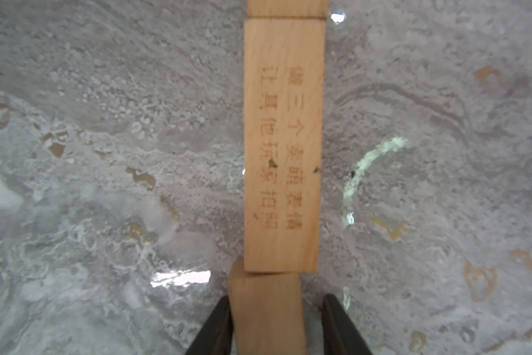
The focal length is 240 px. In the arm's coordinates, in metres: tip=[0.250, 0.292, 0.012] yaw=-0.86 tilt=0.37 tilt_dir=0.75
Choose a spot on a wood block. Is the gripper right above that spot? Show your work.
Wood block: at (266, 333)
Where the gripper would land: (276, 309)
Error right in the image: about -0.003 m
Error up in the image: about 0.001 m
Image right, in the arm's axes = (cos(yaw), sin(yaw)) = (cos(-0.86), sin(-0.86)) = (0.652, -0.758)
Image up, in the arm's axes = (-sin(yaw), cos(yaw)) = (0.758, 0.652)
Move = error right * image right + error up * image up = -0.003 * (0.652, -0.758) + 0.001 * (0.758, 0.652) = (-0.001, 0.003) m
New position = tip + move = (0.250, 0.292) + (-0.001, 0.003) = (0.249, 0.295) m
Length of the move = sqrt((-0.001)^2 + 0.003^2) = 0.003 m
Lined up (within 0.02 m)? 0.003 < 0.02, so yes
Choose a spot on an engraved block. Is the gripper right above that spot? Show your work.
Engraved block: at (282, 148)
Where the gripper would land: (276, 309)
Error right in the image: about 0.001 m
Error up in the image: about 0.060 m
Image right, in the arm's axes = (cos(yaw), sin(yaw)) = (cos(-0.86), sin(-0.86)) = (0.652, -0.758)
Image up, in the arm's axes = (-sin(yaw), cos(yaw)) = (0.758, 0.652)
Move = error right * image right + error up * image up = 0.001 * (0.652, -0.758) + 0.060 * (0.758, 0.652) = (0.046, 0.038) m
New position = tip + move = (0.250, 0.292) + (0.046, 0.038) = (0.296, 0.330) m
Length of the move = sqrt(0.046^2 + 0.038^2) = 0.060 m
Lined up (within 0.02 m)? 0.060 >= 0.02, so no
